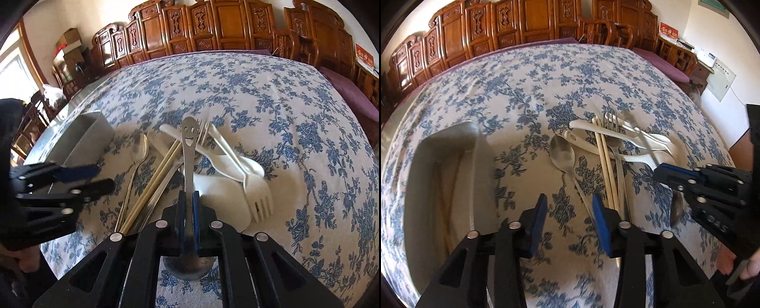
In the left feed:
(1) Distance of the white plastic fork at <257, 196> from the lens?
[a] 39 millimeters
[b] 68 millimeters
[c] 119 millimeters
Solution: [c]
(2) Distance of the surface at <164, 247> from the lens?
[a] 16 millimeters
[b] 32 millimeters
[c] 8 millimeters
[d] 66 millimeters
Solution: [d]
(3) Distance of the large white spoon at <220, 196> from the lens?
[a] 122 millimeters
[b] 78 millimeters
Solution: [a]
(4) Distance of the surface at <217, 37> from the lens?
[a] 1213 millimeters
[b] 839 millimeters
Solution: [b]
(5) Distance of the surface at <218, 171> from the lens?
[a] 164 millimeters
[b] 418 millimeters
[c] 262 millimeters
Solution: [a]
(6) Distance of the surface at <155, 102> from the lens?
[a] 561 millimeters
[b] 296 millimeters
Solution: [b]
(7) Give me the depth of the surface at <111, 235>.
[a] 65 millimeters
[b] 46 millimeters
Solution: [a]
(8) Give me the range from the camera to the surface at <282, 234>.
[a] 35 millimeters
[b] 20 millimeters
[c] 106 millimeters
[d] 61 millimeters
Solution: [c]
